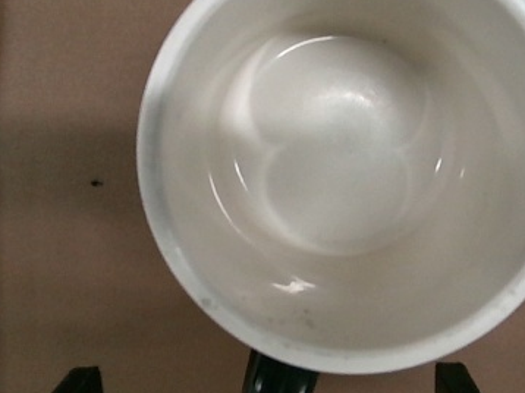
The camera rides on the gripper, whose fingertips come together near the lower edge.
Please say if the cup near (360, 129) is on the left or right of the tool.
Right
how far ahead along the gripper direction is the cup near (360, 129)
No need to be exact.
5cm
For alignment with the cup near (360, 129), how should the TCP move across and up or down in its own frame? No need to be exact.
3cm to the right / 7cm up
